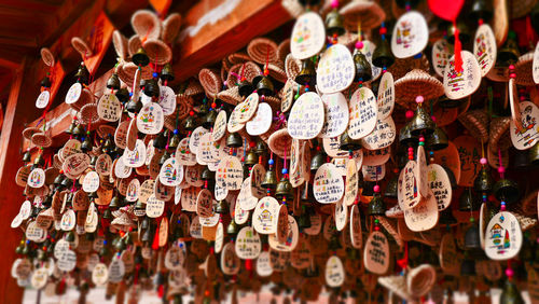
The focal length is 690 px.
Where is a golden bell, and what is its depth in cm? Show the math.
Pixel: (509, 51)
Opposite edges: (505, 65), (514, 32)
Size in pixels = sqrt((514 - 505)**2 + (65 - 32)**2) = 34 px
Real size ~ 4.5 cm
Distance = focal length * real size / size in pixels = 690 * 4.5 / 34 = 91.3 cm
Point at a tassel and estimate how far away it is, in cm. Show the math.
Pixel: (457, 50)
Opposite edges: (454, 21), (459, 71)
Size in pixels = sqrt((459 - 454)**2 + (71 - 21)**2) = 50 px
Real size ~ 6.4 cm
Distance = focal length * real size / size in pixels = 690 * 6.4 / 50 = 88.3 cm
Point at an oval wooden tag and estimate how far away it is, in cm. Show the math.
Pixel: (362, 113)
Opposite edges: (358, 138), (365, 87)
Size in pixels = sqrt((365 - 358)**2 + (138 - 87)**2) = 51 px
Real size ~ 6.8 cm
Distance = focal length * real size / size in pixels = 690 * 6.8 / 51 = 92.0 cm
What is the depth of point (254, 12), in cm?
92.8
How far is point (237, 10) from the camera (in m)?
0.962
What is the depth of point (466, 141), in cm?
111.6
